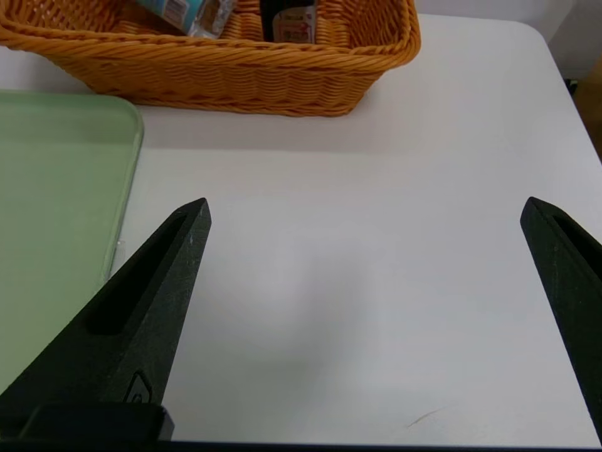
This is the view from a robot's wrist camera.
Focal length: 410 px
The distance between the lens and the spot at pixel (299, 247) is 0.303 m.
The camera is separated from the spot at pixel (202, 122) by 0.365 m.
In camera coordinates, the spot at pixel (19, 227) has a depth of 0.297 m.
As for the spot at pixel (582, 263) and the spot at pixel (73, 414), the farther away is the spot at pixel (582, 263).
